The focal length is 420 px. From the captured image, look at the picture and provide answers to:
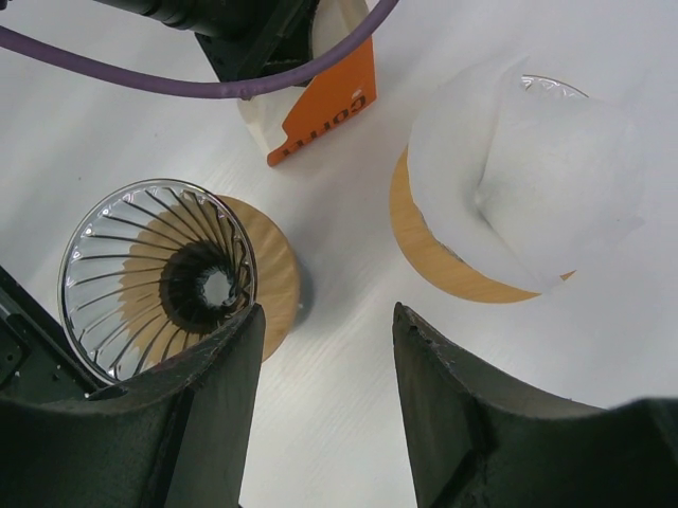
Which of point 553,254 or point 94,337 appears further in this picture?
point 94,337

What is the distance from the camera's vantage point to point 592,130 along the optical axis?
0.569 feet

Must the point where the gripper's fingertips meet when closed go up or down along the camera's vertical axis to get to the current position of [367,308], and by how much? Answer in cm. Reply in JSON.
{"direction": "down", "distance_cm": 2.7}

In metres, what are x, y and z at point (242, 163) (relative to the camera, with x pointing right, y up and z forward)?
(-0.098, 0.095, 0.419)

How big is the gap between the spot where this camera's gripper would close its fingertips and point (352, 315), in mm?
242

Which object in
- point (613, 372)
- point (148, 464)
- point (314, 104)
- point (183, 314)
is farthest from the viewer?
point (613, 372)

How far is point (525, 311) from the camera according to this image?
1.197 ft

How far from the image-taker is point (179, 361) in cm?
9.1

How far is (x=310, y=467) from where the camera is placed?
14.94 inches

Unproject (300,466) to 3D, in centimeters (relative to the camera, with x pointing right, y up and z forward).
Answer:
(-3.6, -19.3, 38.1)

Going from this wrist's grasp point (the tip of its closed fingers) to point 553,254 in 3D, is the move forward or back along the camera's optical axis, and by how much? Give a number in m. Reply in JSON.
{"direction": "forward", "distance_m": 0.021}

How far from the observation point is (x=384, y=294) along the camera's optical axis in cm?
38.6

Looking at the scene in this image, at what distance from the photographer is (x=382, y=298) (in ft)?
1.26

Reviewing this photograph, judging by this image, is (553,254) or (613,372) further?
(613,372)

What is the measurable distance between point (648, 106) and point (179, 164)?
44.8 cm

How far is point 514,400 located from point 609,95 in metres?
0.41

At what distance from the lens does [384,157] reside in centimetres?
39.8

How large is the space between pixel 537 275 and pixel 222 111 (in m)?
0.36

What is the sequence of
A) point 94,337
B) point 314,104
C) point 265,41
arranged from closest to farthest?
point 94,337, point 265,41, point 314,104

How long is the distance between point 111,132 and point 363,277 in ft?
1.03

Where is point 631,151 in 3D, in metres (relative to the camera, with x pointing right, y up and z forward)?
(0.121, 0.044, 0.170)

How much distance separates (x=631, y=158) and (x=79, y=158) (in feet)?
1.62

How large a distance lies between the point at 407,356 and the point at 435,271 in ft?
0.42

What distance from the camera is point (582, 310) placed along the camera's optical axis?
35.8cm

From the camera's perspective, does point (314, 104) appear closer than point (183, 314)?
No

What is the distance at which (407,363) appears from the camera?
119 mm

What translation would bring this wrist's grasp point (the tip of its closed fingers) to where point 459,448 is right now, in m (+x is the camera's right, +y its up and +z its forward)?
(0.025, -0.013, -0.078)
